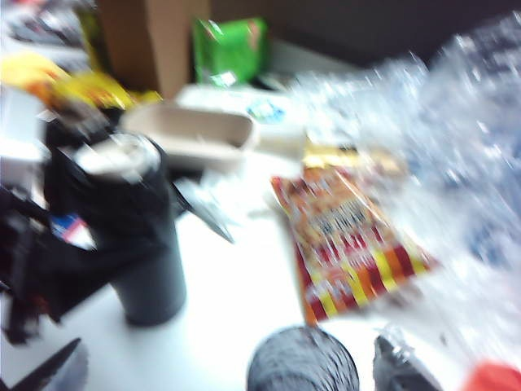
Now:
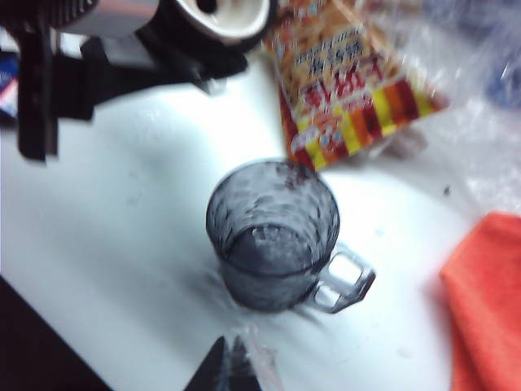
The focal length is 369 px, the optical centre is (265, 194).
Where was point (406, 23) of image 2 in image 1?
[397, 197]
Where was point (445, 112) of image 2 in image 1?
[435, 269]
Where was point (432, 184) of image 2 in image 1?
[430, 333]
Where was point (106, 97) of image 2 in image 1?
moved
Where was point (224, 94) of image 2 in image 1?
[244, 239]
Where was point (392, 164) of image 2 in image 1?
[394, 313]
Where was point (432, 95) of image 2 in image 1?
[423, 258]
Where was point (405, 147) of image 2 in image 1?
[404, 297]
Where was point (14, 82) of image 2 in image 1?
[71, 230]
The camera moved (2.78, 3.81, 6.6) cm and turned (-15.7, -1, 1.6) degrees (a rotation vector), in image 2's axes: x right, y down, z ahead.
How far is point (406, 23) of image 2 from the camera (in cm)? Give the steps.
In image 1: (397, 197)
Lens distortion: small
Without the rotation = (397, 197) rotated by (15.7, 1, -1.6) degrees = (408, 89)
Shift in y = 89 - 23 = 66 px
Pixels from centre = 89 - 194 = -105 px
Depth = (focal length × move down - pixels from centre × move ahead) / shift = (369 × 3.81 - (-105) × 6.6) / 66 = (1405.89 - (-693)) / 66 = 2098.89 / 66 = 31.8 cm
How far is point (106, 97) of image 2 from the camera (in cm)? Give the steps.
In image 1: it moved, so can't triangulate
Estimated depth ≈ 18.2 cm
